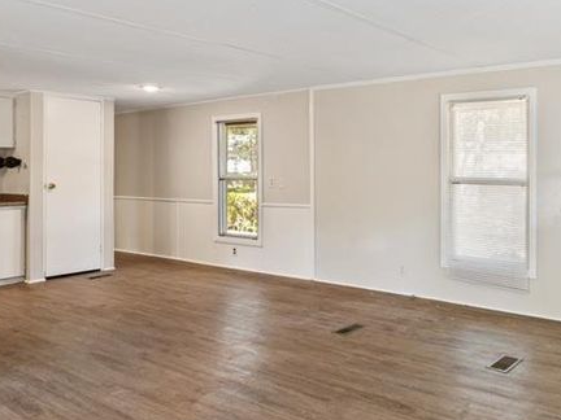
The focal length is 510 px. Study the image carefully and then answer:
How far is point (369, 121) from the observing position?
18.7 ft

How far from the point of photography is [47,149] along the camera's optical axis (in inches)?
275

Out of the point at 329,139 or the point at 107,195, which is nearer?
the point at 329,139

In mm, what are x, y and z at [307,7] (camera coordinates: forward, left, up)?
(3116, -179, 1261)

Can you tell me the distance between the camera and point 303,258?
654cm

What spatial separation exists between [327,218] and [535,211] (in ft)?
8.37

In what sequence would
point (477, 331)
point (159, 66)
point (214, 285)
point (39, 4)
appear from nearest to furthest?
point (39, 4) < point (477, 331) < point (159, 66) < point (214, 285)

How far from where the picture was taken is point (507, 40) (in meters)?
3.62

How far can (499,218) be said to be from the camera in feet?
15.2

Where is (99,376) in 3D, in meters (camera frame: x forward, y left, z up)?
(3.80, 1.15, -1.10)

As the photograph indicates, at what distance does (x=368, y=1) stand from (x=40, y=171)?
5.28 meters

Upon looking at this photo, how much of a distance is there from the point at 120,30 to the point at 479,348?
357 centimetres

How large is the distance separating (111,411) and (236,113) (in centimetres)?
473

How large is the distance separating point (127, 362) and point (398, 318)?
226 cm

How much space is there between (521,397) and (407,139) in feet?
10.1

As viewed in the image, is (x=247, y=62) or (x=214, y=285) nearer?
(x=247, y=62)

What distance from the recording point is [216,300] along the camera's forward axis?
5760 millimetres

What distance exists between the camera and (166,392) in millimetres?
3459

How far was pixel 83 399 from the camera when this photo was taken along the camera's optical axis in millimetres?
3437

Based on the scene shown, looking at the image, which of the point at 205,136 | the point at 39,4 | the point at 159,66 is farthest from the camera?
the point at 205,136

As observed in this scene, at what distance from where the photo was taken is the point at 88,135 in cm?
733

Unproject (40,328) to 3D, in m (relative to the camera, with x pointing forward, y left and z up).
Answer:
(5.03, 1.99, -1.01)
